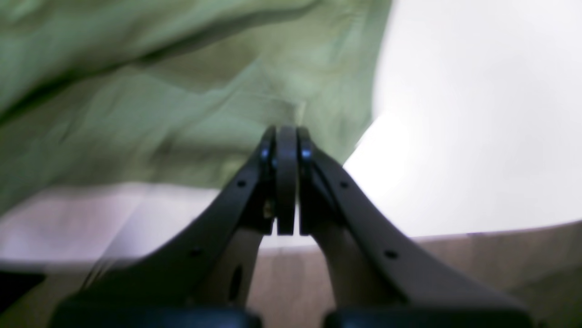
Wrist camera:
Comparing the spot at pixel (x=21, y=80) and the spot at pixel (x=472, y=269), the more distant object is the spot at pixel (x=472, y=269).
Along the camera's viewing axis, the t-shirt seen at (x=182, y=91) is 8.2in out.
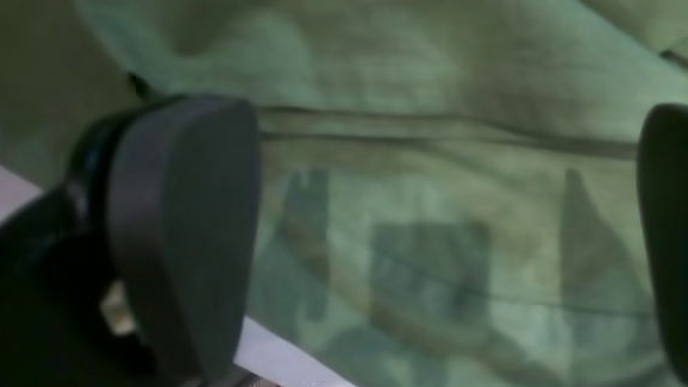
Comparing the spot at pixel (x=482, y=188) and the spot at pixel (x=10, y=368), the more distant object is the spot at pixel (x=482, y=188).
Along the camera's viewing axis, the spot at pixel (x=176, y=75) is 8.0in out.
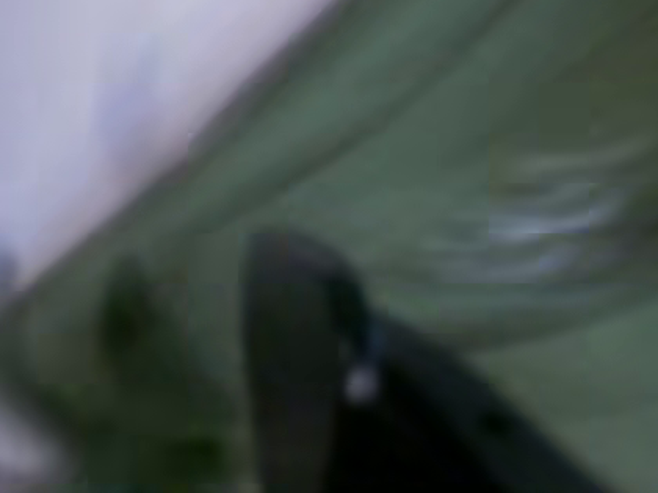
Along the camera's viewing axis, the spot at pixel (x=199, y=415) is 8.8in out.
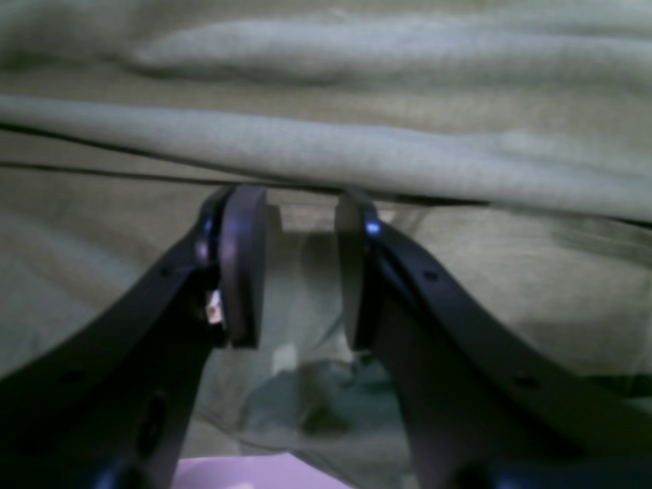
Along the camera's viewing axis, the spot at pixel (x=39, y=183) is 5.5in out.
